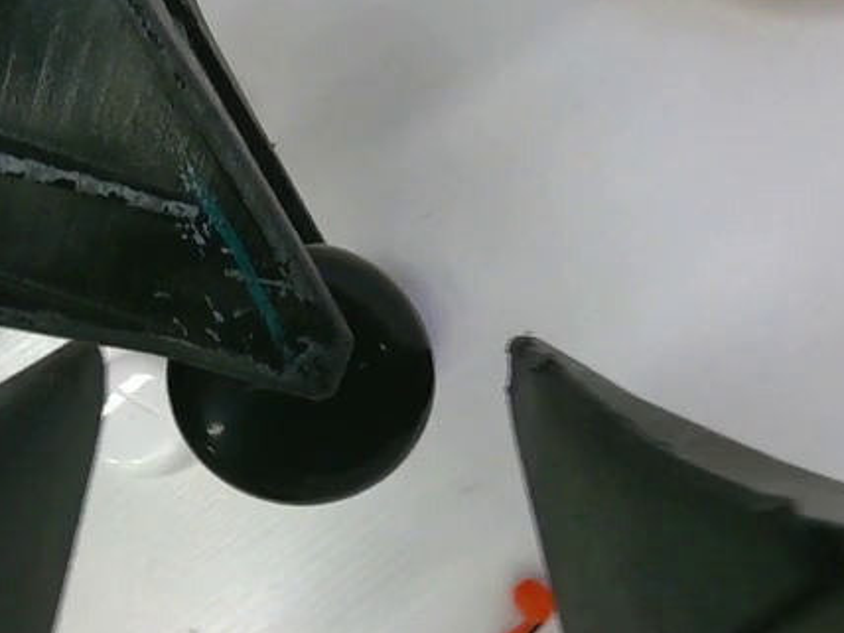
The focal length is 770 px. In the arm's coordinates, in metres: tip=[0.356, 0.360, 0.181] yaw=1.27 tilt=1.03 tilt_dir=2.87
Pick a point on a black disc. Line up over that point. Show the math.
Black disc: pixel (282, 448)
Where the gripper would land: (306, 351)
Error right in the picture ≈ -0.004 m
Error up in the picture ≈ -0.018 m
Picture right, in the arm's axes = (cos(yaw), sin(yaw)) = (cos(1.27), sin(1.27)) = (0.296, 0.955)
Picture up, in the arm's axes = (-sin(yaw), cos(yaw)) = (-0.955, 0.296)
Move = error right × picture right + error up × picture up = -0.004 × (0.296, 0.955) + (-0.018) × (-0.955, 0.296) = (0.016, -0.009) m
Goal = tip + move = (0.356, 0.360) + (0.016, -0.009) = (0.372, 0.351) m
Distance to move = √(0.016² + (-0.009)²) = 0.018 m
Already lined up (within 0.02 m)? 0.018 < 0.02, so yes
